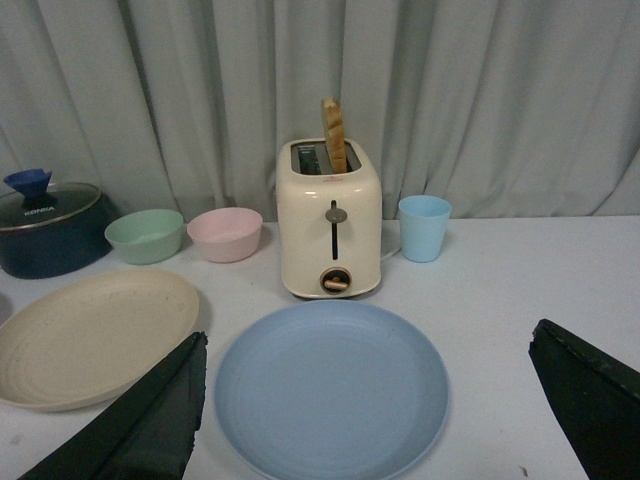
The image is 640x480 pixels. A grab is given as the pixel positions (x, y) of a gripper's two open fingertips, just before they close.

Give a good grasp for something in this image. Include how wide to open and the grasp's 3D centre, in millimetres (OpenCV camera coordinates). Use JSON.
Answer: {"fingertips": [[392, 217], [453, 225]], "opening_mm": 90, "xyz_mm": [153, -35, 597]}

